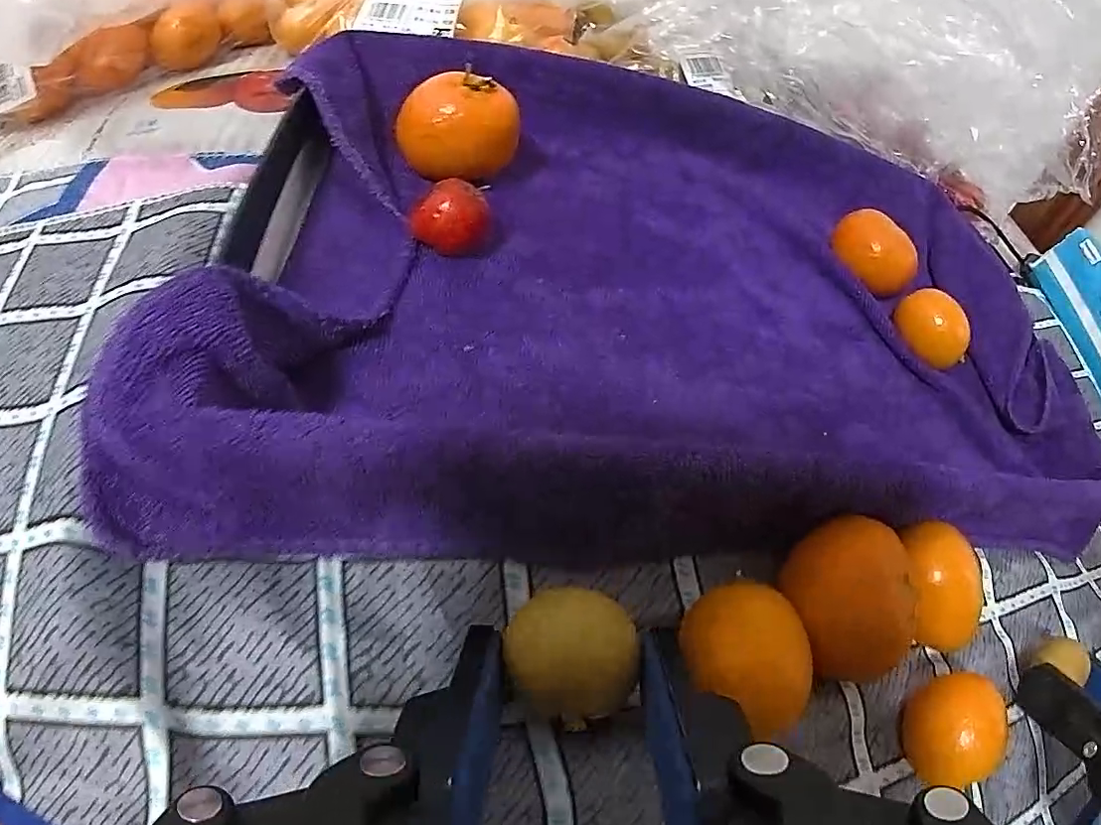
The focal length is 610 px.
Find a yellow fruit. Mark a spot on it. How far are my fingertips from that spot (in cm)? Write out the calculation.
Where the fingertips would meet: pixel (567, 649), depth ~ 13.1 cm
Yellow fruit: pixel (569, 651), depth ~ 10.9 cm
Ahead = object depth - fingertip depth = 10.9 - 13.1 = -2.2 cm
Right of the fingertips ~ 0.0 cm
Down from the fingertips ~ -0.5 cm
Straight-line distance = sqrt(ahead**2 + right**2 + down**2) = sqrt((-2.2)**2 + 0.0**2 + (-0.5)**2) = 2.3 cm
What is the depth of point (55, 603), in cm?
9.6
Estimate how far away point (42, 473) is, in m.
0.108
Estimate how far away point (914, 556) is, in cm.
14.9
